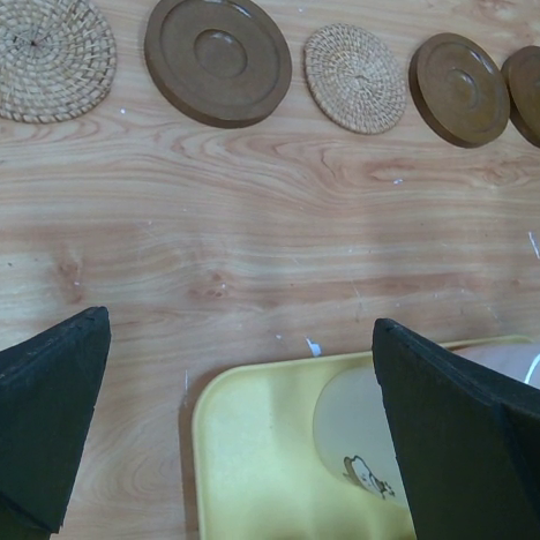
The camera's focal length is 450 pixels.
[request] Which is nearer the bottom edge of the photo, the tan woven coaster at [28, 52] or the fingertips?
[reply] the fingertips
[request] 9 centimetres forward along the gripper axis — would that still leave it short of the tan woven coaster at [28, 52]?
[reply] yes
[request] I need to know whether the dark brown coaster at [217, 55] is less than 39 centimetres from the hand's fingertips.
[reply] yes
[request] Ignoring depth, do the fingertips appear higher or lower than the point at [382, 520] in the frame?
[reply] higher
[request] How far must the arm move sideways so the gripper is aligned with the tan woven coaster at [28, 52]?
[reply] 13.8 centimetres left
